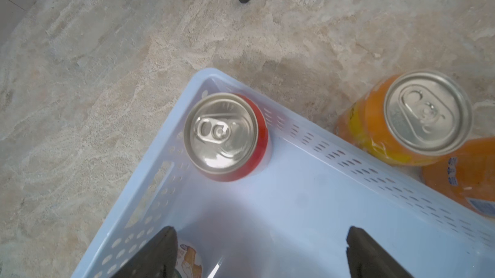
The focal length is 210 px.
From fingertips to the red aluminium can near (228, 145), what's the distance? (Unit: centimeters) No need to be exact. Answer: 6
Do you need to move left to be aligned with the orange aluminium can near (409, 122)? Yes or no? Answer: no
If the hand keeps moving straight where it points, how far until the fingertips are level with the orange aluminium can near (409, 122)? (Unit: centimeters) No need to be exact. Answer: 6
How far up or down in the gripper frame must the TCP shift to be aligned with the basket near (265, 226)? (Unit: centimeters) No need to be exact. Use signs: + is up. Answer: -12
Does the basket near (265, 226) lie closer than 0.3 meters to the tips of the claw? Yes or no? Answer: yes
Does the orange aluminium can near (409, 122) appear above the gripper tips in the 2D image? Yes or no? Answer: yes
